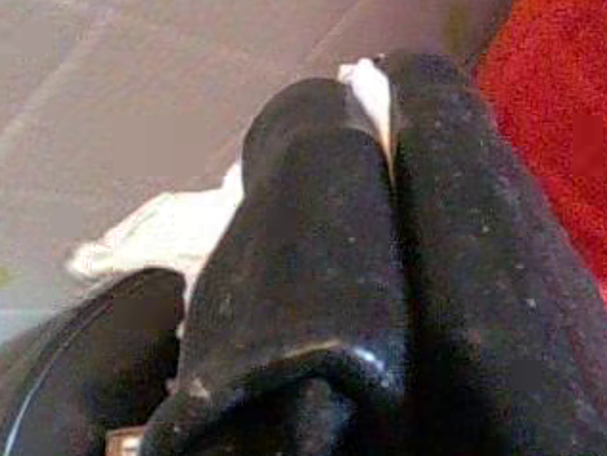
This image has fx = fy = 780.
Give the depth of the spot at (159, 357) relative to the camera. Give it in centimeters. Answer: Approximately 52.8 cm
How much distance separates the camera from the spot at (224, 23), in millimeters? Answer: Approximately 279 mm
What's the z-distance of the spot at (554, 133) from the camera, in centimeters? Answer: Approximately 26.1 cm
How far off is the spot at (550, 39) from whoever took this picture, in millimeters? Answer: Approximately 244 mm
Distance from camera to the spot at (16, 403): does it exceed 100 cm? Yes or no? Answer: No
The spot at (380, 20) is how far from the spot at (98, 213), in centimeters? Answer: Approximately 15.6 cm
